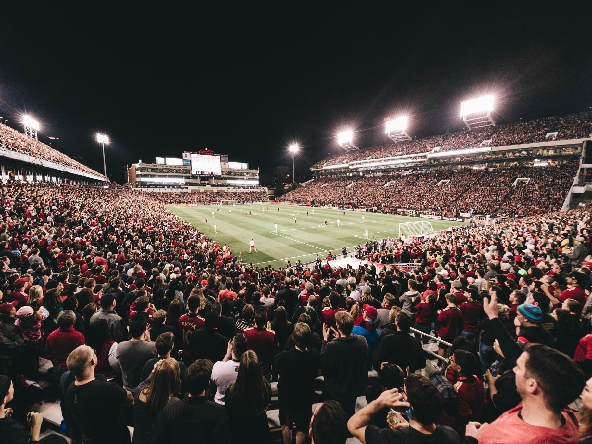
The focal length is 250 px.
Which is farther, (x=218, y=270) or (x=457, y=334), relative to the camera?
(x=218, y=270)

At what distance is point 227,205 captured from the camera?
226 ft

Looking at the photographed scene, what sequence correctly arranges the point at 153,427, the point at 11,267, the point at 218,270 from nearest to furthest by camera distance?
the point at 153,427
the point at 11,267
the point at 218,270

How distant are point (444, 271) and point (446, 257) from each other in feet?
16.1

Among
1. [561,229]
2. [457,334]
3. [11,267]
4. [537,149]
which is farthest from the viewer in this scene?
[537,149]

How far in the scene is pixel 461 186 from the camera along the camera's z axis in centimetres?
5435

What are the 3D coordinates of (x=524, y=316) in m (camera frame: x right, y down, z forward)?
(3.09, 1.29, 3.60)

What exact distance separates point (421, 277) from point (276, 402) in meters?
6.87

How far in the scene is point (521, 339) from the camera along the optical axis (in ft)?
12.0

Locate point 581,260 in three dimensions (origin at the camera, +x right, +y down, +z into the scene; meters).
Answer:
(10.61, 1.46, 10.00)

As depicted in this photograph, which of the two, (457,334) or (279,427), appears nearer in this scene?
(279,427)

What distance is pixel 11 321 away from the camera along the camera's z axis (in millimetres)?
3509

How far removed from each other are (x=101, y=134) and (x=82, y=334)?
277ft

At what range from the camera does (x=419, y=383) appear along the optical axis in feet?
6.26

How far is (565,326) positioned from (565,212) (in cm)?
3474

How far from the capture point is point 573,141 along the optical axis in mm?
46513

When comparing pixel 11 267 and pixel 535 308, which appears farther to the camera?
pixel 11 267

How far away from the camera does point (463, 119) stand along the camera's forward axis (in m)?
62.9

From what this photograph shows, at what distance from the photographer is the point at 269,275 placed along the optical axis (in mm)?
10768

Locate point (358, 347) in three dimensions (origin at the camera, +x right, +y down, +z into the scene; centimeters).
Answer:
(77, 158, 325)

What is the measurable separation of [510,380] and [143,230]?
20.5m

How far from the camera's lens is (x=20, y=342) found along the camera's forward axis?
3346 mm

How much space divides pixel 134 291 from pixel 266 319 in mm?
3928
